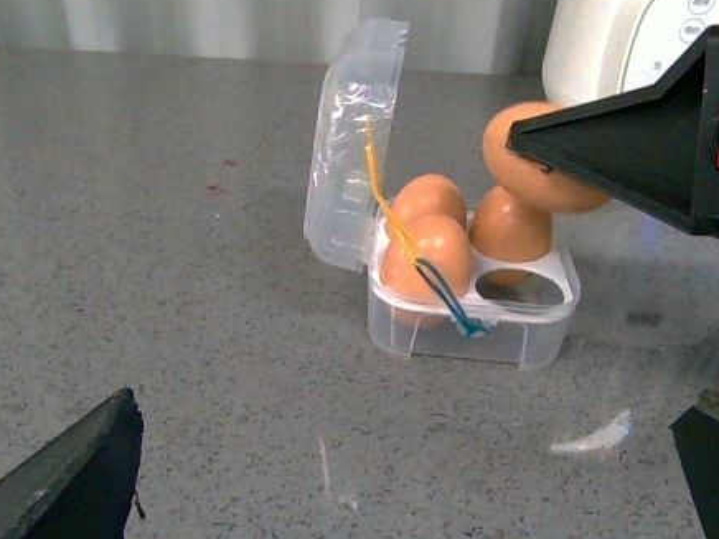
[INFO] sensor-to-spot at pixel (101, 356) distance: 0.303 meters
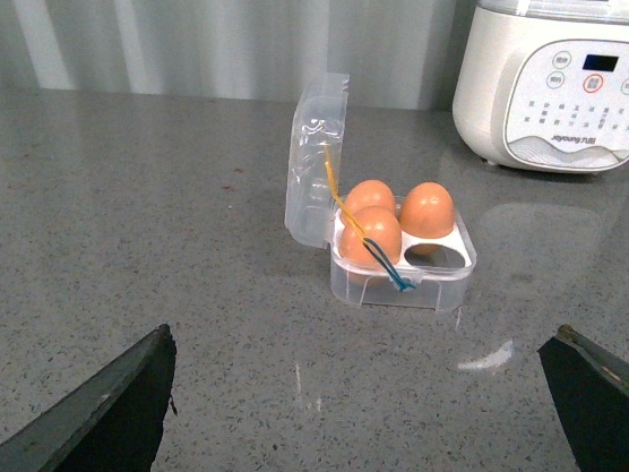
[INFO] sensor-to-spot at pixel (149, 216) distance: 0.412 meters
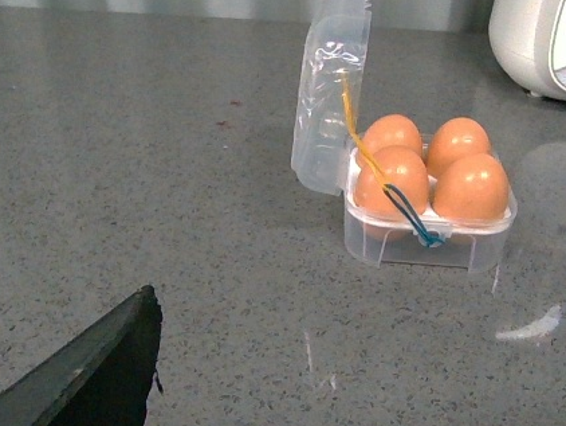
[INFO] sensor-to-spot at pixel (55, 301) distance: 0.294 meters
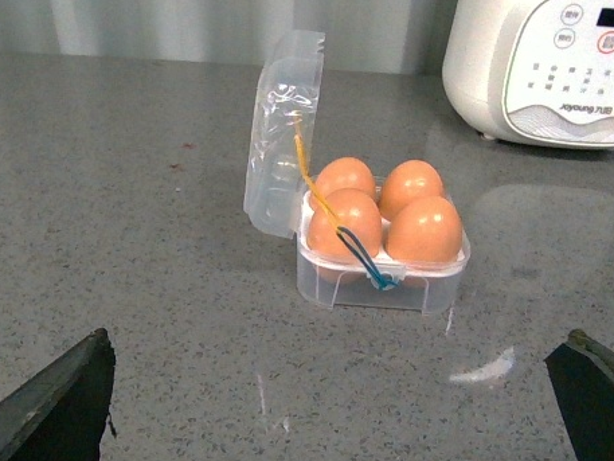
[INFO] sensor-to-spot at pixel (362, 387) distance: 0.267 meters
